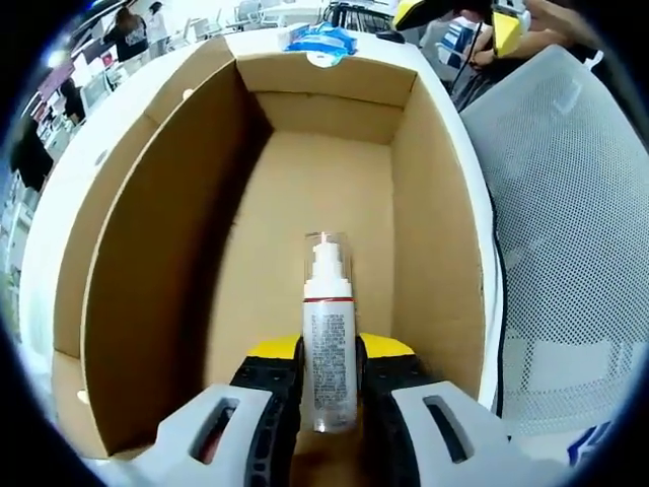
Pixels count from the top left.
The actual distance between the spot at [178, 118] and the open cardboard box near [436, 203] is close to 158 mm.
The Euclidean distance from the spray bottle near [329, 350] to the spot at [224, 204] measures 136 mm.
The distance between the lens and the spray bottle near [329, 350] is 100 mm.
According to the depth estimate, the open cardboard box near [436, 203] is 101 mm from the camera.
